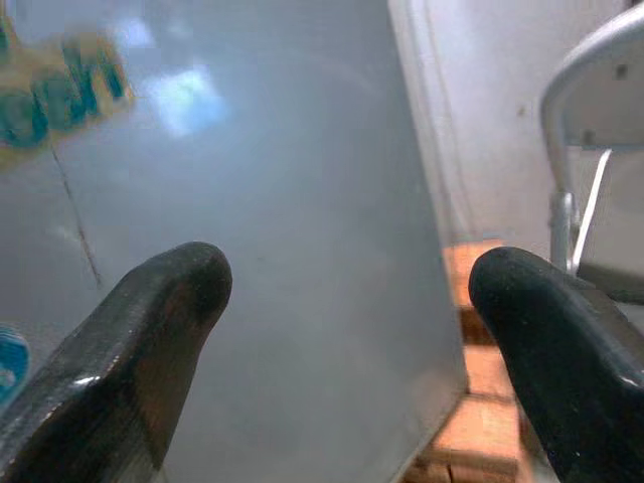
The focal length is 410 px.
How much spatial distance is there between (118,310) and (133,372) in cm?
1.2

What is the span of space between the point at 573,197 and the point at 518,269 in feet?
1.69

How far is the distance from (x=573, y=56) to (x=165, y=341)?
0.41m

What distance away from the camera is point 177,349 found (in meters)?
0.07

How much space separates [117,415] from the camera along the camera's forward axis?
5.9 cm

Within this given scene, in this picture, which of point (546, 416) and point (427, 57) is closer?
point (546, 416)

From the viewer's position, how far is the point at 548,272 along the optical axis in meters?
0.08

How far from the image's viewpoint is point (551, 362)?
7.4 cm

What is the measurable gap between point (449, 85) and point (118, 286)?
2.761 ft

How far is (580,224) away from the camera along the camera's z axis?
22.17 inches

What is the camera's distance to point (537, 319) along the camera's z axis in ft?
0.25

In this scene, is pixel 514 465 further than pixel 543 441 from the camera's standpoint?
Yes

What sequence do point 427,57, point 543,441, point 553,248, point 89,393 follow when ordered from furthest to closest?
point 427,57, point 553,248, point 543,441, point 89,393

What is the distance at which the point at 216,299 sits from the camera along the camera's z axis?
0.309 feet

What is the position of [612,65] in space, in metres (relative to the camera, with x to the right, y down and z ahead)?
(0.237, -0.147, 0.337)

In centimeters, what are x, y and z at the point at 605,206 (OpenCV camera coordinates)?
(39.0, -5.0, 56.9)

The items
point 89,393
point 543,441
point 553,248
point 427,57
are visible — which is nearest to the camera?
point 89,393

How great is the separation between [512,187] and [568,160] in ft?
1.40

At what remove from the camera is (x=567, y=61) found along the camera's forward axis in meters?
0.35

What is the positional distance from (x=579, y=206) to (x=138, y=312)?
25.27 inches

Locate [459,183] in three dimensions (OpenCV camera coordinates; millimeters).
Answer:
(293, -130, 906)

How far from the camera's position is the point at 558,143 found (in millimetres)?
443
